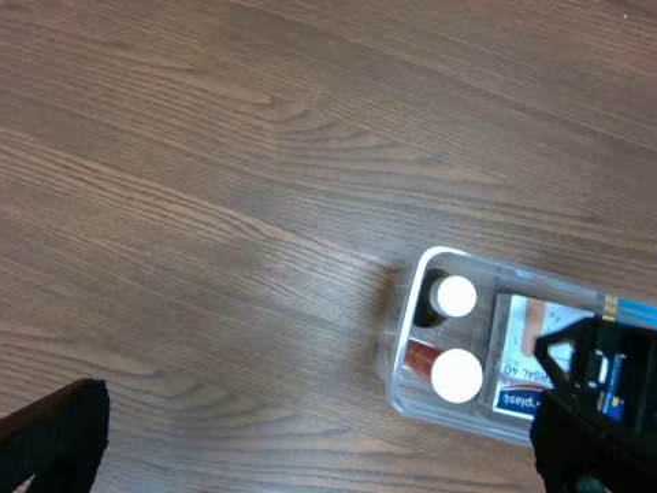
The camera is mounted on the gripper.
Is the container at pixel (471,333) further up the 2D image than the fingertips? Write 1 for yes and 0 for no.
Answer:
1.
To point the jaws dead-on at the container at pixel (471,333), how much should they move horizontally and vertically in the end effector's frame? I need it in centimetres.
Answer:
15.0 cm right, 19.6 cm down.
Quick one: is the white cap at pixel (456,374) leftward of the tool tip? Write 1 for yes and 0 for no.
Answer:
0
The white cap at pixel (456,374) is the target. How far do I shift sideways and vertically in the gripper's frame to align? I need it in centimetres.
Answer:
9.0 cm right, 13.0 cm down.
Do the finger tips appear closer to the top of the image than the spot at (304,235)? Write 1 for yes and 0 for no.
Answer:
0.
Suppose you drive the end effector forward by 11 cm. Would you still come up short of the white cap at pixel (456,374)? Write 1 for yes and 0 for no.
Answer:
1
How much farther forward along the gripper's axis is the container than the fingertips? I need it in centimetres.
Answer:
Approximately 28.5 cm.
